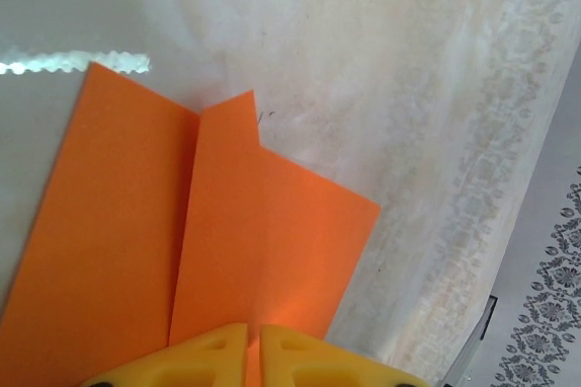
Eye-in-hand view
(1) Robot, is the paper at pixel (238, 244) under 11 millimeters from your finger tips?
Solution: no
